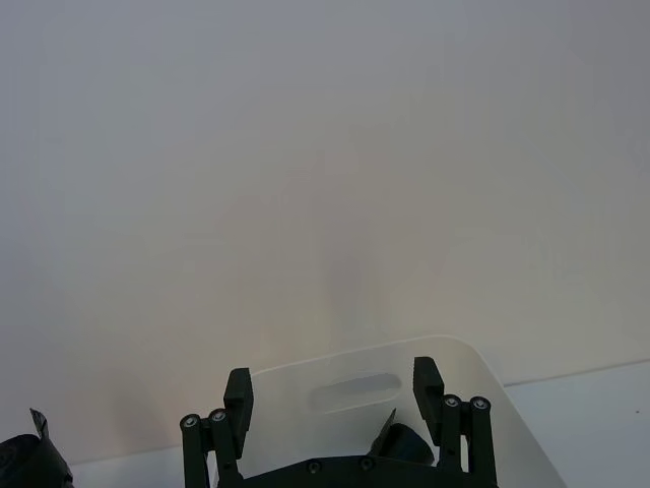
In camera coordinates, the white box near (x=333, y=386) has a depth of 13.0in.
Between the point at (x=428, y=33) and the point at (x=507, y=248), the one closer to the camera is the point at (x=428, y=33).
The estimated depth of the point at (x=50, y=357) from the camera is 13.6in.
